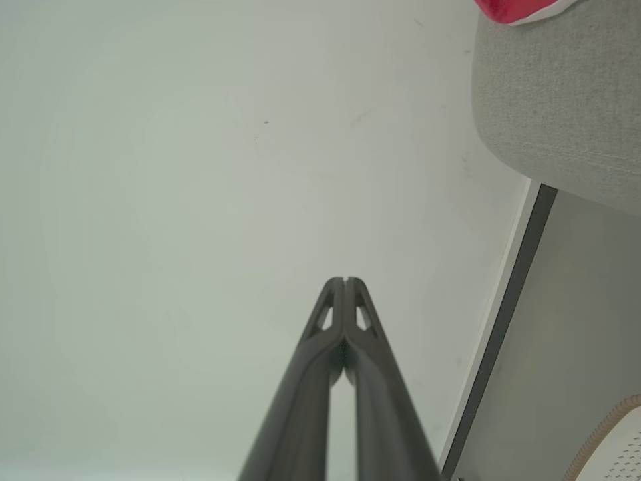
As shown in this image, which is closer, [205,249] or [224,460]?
[205,249]

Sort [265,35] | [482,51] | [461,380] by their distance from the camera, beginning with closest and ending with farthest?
[482,51], [265,35], [461,380]

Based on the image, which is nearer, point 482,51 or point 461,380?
point 482,51

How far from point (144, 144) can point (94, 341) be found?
0.48 m

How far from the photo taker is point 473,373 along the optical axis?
77.9 cm

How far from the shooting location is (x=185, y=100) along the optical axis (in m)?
0.60

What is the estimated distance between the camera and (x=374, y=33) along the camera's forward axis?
21.95 inches

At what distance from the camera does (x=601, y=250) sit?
0.52m

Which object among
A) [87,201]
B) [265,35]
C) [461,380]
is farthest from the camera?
[461,380]

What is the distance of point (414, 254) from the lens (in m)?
0.68

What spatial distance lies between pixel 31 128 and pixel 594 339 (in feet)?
3.55

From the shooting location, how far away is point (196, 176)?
646 millimetres

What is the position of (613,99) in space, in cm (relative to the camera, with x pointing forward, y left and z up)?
(16.9, -16.5, 8.1)

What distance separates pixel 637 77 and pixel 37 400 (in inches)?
48.32

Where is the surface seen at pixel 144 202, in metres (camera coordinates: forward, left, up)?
(0.663, 0.342, 0.072)

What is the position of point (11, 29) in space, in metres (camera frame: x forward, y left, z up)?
(0.569, 0.515, 0.353)

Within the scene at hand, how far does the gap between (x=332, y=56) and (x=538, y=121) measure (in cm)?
42.3

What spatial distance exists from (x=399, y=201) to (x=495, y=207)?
203mm

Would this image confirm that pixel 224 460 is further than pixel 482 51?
Yes

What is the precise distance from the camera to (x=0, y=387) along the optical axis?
814 mm

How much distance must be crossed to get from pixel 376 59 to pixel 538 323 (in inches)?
25.02

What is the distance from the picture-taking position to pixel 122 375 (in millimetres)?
802

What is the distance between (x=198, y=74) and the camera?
58.7 centimetres
